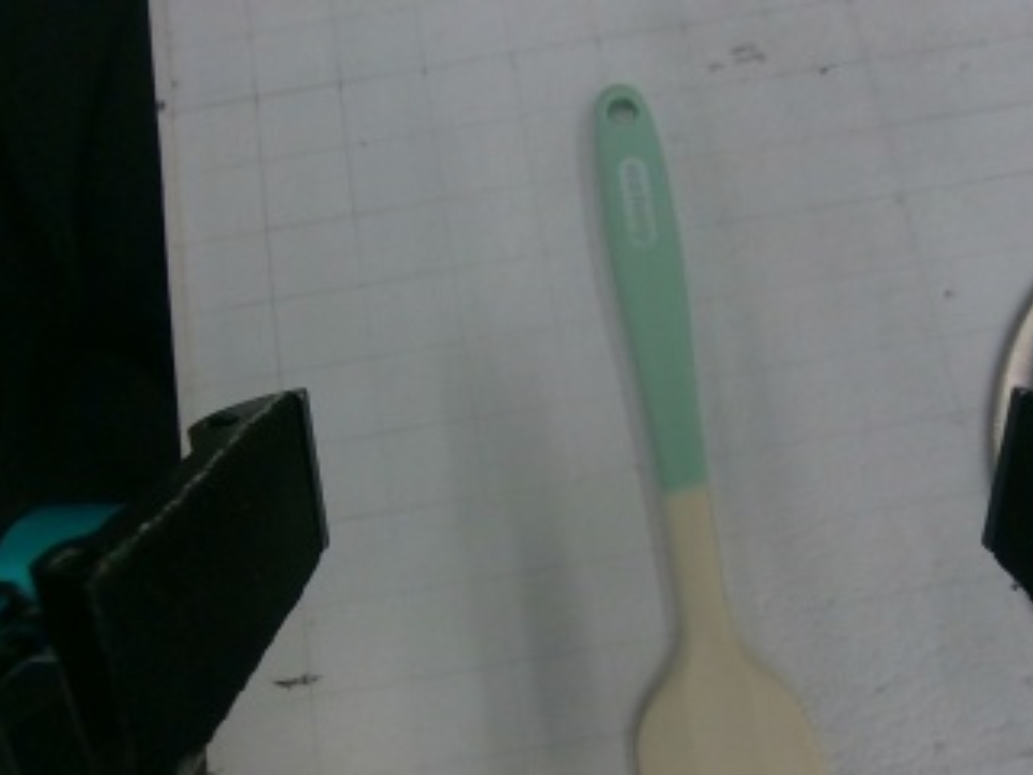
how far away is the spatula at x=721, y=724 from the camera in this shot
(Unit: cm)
16.3 cm
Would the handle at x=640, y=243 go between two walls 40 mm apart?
Yes
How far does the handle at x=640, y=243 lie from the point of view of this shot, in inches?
7.2 in
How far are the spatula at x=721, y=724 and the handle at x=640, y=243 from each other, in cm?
11.9 cm
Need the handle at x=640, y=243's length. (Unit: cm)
10.8 cm
